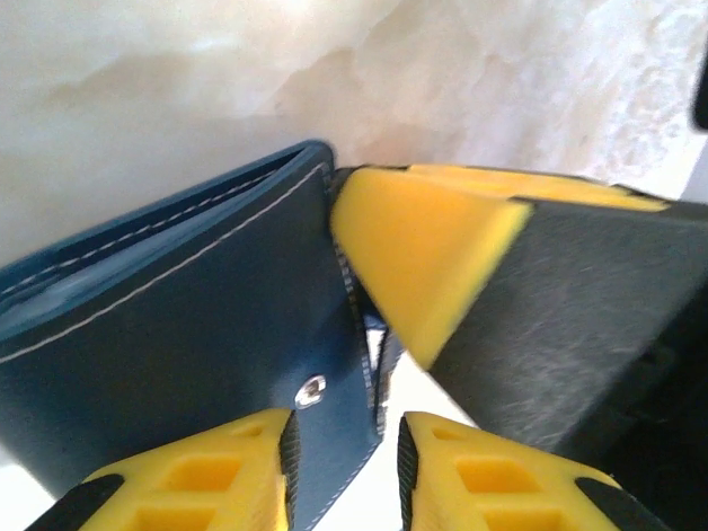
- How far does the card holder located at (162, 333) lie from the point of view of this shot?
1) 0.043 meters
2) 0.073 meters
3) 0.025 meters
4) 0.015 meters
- 2
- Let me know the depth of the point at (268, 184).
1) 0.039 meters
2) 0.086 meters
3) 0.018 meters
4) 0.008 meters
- 2
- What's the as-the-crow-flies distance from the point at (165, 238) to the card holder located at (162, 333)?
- 0.016 meters
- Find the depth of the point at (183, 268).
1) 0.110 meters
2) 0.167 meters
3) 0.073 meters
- 3
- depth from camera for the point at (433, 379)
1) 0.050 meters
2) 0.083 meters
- 2
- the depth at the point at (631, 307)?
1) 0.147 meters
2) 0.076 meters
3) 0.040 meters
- 2
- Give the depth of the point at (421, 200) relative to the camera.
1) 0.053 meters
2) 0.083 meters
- 2
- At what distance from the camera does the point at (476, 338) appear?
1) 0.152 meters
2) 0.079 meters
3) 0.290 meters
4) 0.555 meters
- 2
